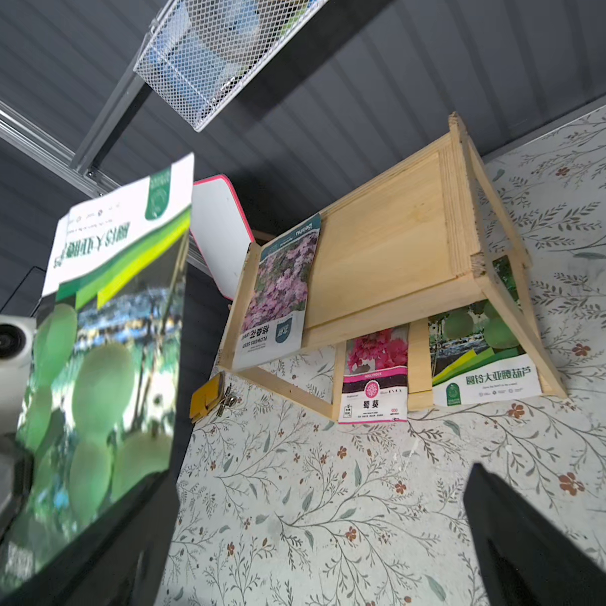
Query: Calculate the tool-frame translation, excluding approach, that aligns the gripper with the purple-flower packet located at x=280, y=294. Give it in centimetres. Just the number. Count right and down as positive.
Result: (-5.4, 8.6)
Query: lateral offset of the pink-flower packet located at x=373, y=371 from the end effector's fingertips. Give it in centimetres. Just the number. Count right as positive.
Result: 7.1
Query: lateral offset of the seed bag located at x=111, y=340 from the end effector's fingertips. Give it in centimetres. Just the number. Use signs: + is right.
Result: -9.6
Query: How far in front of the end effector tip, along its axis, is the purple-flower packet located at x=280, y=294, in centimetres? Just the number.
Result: 29.3
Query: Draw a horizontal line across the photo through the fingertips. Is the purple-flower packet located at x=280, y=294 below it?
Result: no
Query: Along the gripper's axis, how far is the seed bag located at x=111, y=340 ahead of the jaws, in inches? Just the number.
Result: 2.6
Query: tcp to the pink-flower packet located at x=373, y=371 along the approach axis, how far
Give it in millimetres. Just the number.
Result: 348
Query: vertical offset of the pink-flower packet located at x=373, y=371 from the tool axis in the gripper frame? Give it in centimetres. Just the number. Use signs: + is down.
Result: 23.2
